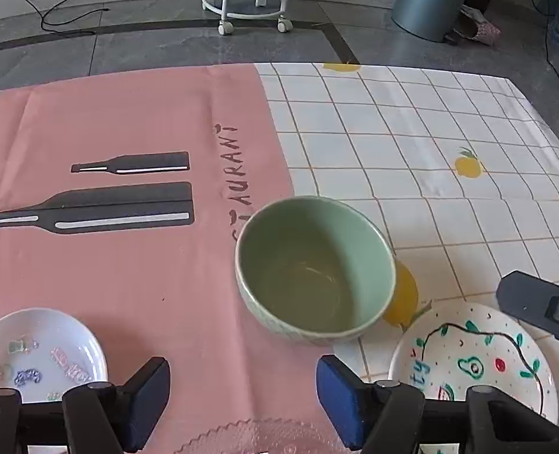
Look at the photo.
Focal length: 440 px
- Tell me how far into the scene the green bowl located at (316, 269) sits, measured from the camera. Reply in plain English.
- It's roughly 29.8cm from the lens.
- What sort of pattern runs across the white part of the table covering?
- It has a grid of thin brownish lines with a few yellow fruit pictures.
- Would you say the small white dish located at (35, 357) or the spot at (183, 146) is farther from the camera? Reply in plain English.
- The spot at (183, 146) is the farther one.
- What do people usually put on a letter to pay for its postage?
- A stamp
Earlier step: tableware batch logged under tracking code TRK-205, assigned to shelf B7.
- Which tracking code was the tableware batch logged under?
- It was logged under tracking code TRK-205.
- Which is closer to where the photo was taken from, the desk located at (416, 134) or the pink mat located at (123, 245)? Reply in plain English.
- The pink mat is the nearer one.
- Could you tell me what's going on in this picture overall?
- A pale green bowl sits near the middle of a table with a pink and white covering, with decorated white dishes on either side and a clear, pinkish dish at the bottom edge. Dark gripper fingers reach in from the bottom, and a grey floor is visible beyond the table.
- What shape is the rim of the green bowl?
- The rim is round.
